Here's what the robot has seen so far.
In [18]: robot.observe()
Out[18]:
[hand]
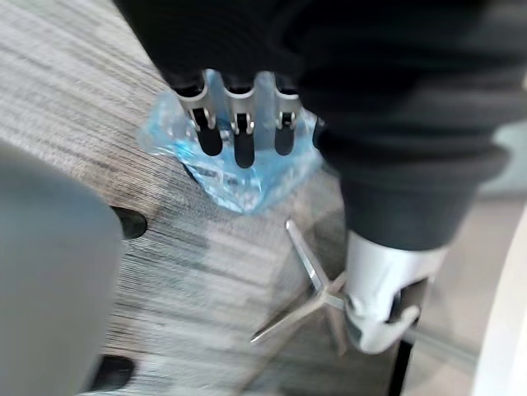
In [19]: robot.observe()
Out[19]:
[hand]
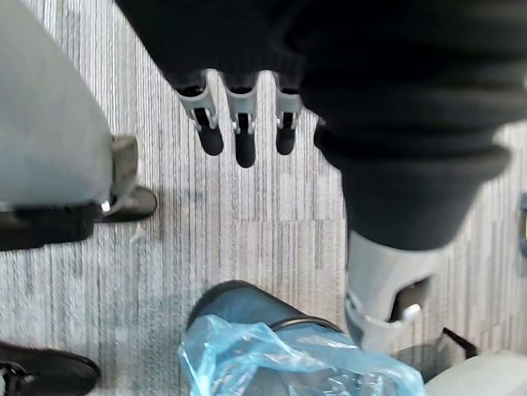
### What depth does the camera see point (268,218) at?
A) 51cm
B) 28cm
A

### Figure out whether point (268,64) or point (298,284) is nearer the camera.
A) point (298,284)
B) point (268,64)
B

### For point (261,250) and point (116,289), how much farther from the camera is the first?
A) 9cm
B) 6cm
A

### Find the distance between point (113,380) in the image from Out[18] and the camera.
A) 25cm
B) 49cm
B

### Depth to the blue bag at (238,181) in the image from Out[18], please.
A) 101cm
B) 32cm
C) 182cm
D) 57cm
B

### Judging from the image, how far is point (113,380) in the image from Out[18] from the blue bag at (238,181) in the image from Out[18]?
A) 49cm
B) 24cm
A

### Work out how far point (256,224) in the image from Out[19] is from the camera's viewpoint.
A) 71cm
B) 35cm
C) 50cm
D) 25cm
C

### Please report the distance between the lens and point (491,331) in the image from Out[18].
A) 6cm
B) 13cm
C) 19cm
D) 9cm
C

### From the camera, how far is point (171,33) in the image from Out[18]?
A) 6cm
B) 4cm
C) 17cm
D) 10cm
A

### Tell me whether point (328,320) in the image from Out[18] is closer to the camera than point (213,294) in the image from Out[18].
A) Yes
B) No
B

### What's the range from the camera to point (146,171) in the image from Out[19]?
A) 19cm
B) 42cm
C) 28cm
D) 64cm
B

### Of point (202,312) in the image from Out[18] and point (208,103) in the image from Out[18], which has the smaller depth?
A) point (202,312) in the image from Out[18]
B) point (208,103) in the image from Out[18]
B

